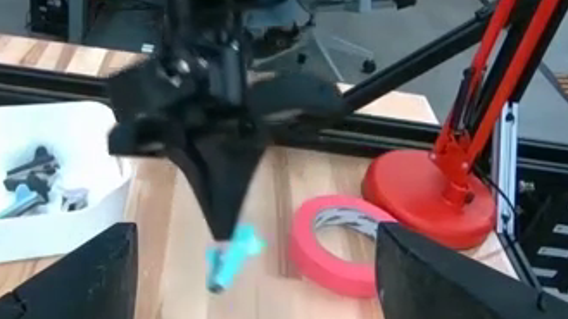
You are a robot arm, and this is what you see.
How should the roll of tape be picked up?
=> Grip it by its ring wall.
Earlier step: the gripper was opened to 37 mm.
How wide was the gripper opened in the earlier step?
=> 37 mm
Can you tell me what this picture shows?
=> A blurry black robot arm or gripper holds a small light-blue item over a wooden tabletop, with a white bin, a roll of pinkish-red tape and a red lamp-like stand around it.
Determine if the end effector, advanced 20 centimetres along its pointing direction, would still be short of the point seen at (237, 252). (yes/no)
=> Yes
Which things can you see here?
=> I can see a white bin with small parts in it, a black robot arm or gripper, a light-blue item, a roll of tape, a red stand with an arm, and a wooden tabletop.
